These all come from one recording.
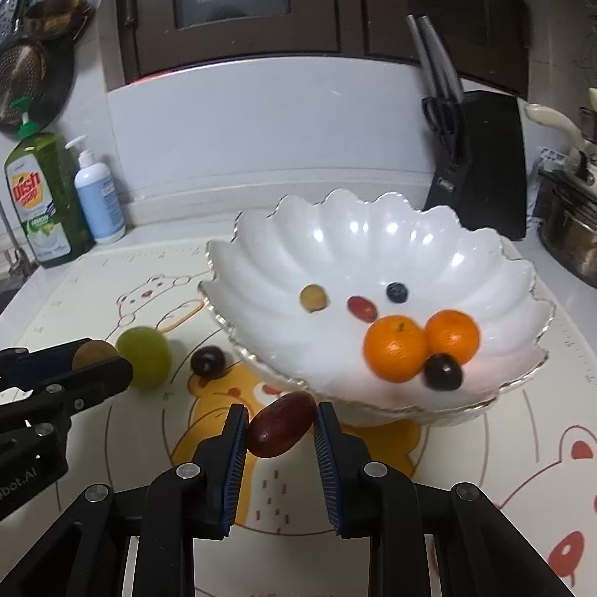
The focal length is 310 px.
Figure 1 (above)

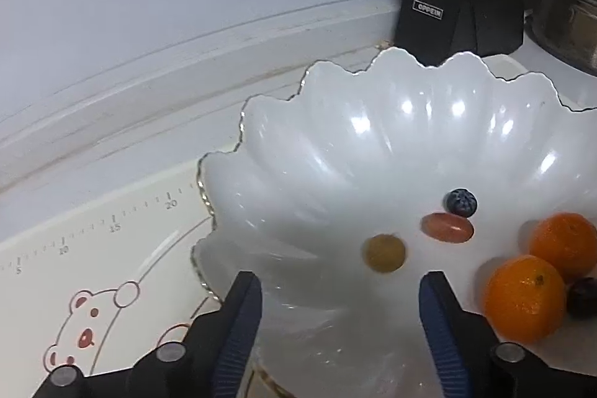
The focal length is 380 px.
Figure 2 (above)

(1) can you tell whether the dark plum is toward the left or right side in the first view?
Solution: left
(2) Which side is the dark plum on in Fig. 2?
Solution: right
